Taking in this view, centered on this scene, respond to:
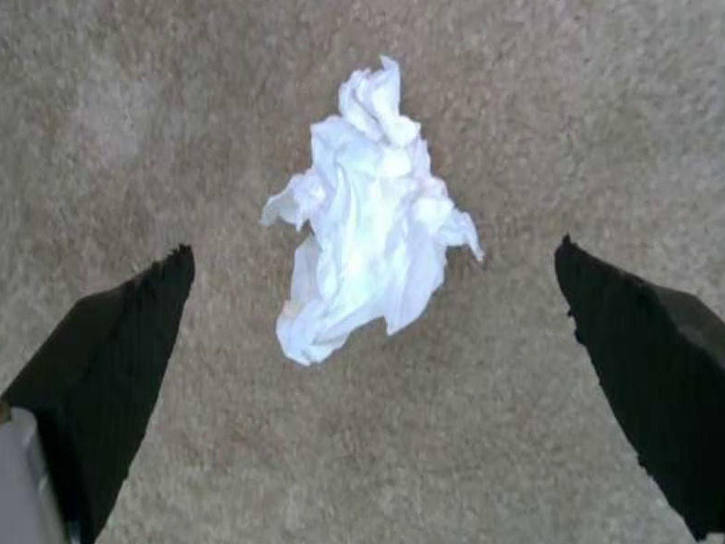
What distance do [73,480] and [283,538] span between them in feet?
0.444

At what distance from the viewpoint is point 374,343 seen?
0.567 ft

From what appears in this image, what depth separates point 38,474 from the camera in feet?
0.211

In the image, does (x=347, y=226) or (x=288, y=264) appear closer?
(x=347, y=226)

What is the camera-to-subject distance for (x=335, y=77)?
16.5 cm

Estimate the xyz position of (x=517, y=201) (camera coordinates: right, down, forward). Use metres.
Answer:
(0.053, -0.018, 0.155)

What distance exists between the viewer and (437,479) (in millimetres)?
172

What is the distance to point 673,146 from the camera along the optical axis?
142 millimetres

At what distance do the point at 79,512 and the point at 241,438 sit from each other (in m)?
0.122

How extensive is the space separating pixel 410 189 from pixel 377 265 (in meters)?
0.019

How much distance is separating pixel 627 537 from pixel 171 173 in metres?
0.202

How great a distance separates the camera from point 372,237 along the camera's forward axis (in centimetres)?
12.7

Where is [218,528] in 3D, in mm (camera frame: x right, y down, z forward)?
(-65, 88, 200)

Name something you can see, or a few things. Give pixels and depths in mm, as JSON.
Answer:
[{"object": "crumpled white tissue", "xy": [372, 226], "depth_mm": 126}, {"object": "carpet", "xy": [85, 72], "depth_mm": 192}]

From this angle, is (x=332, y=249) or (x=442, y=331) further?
(x=442, y=331)

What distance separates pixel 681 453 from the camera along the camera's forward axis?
84mm

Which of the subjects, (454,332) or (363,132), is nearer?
(363,132)

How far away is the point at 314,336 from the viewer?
0.428 ft
